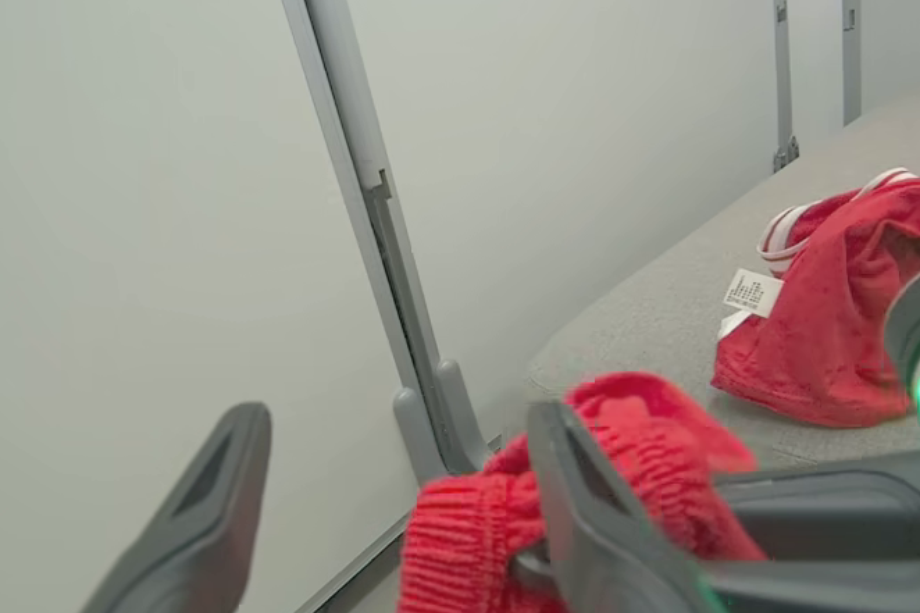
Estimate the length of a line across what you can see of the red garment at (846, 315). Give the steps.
Real size ≈ 15.8 cm
Edges: (802, 420), (907, 172)
Size in the image = sqrt((907 - 802)^2 + (420 - 172)^2) = 269 px
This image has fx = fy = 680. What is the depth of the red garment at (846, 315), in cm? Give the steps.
Distance = focal length * real size / size in the image = 680 * 15.8 / 269 = 39.9 cm
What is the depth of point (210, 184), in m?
0.64
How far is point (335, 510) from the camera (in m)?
0.81
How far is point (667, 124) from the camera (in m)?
1.14
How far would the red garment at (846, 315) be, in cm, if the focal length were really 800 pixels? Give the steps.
Distance = focal length * real size / size in the image = 800 * 15.8 / 269 = 47.0 cm
